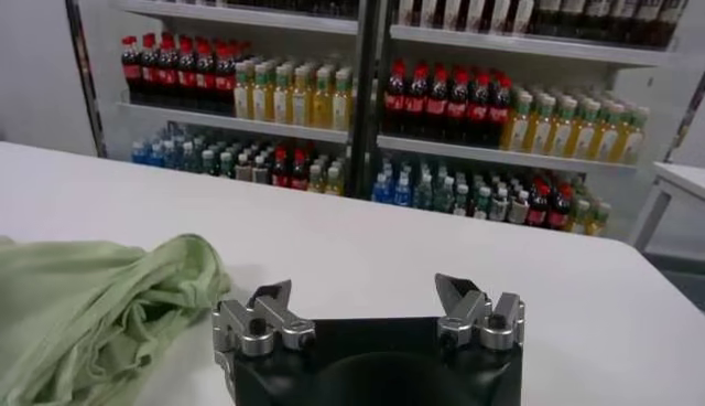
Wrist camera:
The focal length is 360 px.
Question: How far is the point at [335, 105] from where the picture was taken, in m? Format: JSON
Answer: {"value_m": 1.28}

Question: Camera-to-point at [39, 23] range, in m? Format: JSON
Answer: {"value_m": 1.86}

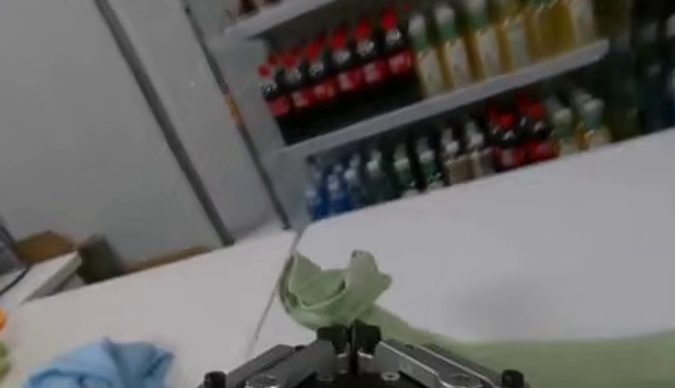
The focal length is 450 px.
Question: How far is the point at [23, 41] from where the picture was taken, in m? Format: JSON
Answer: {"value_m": 1.88}

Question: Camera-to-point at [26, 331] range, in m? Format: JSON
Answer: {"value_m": 0.65}

